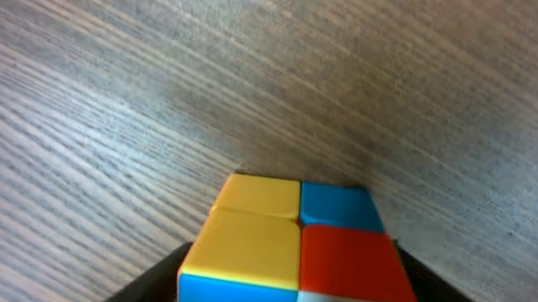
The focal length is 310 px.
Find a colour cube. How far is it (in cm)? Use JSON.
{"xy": [291, 258], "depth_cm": 7.0}
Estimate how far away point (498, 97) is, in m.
0.09
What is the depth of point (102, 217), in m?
0.12
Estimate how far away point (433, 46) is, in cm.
9.0
